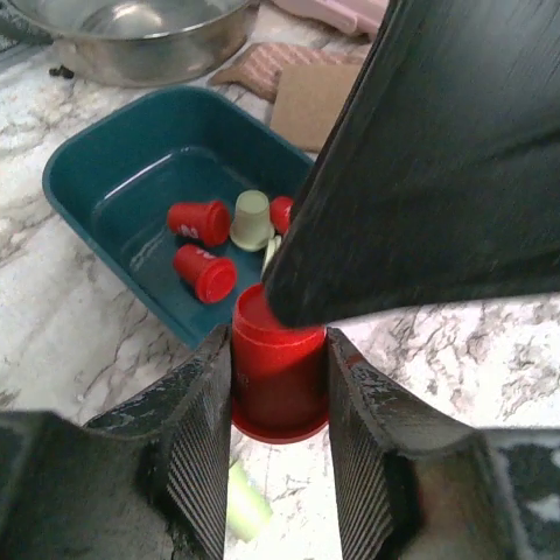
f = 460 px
- the coffee capsules at (197,221) breadth: 0.032 m.
- est. distance the red capsule at (279,386) to the coffee capsules at (197,221): 0.250 m.
- the coffee capsules at (197,221) maximum length: 0.049 m.
- closer: the coffee capsules at (197,221) or the red capsule at (279,386): The red capsule.
